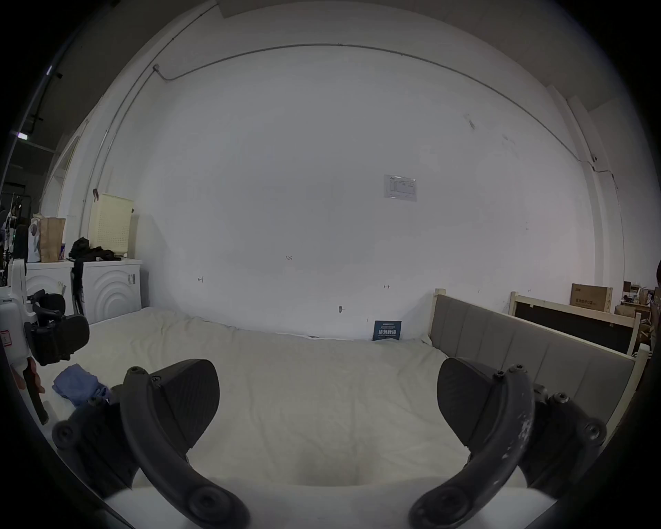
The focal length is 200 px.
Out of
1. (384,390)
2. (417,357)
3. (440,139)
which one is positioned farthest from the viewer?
(440,139)

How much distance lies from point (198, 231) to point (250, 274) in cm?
52.0

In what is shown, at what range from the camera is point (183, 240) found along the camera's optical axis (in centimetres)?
117.4

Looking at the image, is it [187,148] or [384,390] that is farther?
[187,148]

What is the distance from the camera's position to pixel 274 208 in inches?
45.84

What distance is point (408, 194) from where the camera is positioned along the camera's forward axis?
1.16 m

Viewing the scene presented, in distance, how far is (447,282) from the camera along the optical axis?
1.16 m

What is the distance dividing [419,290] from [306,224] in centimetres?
82.5

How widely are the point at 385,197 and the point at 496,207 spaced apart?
97.1 cm

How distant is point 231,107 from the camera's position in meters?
1.14

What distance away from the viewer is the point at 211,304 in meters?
1.17

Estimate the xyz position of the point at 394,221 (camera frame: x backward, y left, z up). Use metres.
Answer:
(-1.162, -0.399, 0.274)

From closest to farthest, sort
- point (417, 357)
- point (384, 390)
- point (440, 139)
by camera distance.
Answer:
point (384, 390), point (417, 357), point (440, 139)

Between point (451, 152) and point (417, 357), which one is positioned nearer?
point (417, 357)

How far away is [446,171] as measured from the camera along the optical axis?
1.15 m

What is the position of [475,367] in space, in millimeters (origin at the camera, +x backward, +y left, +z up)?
(-60, -61, -43)

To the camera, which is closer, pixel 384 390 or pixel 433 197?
pixel 384 390

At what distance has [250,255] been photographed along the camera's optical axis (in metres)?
1.17

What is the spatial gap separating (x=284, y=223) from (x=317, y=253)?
0.28 meters

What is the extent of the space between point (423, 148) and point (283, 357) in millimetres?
1573

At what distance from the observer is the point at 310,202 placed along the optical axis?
116.2 cm

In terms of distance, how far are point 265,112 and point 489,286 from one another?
84.44 inches

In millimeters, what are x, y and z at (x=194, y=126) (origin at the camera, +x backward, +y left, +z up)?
(-1150, 1199, 1214)
